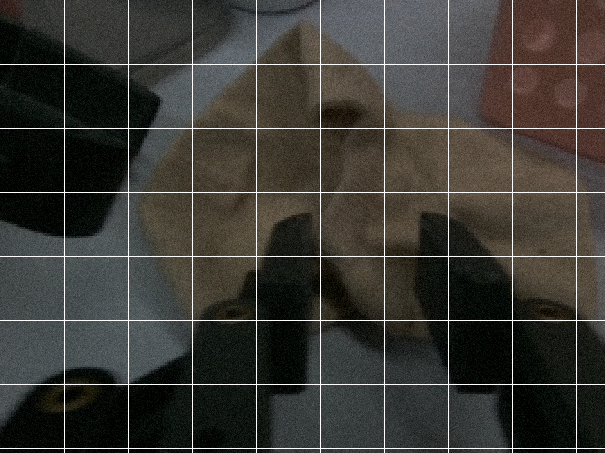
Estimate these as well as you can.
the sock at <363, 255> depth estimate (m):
0.09
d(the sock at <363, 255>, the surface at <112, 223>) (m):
0.09
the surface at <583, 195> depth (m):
0.10
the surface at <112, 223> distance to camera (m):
0.14
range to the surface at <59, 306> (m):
0.12
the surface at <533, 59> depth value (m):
0.13
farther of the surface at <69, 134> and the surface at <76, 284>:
surface at <76, 284>
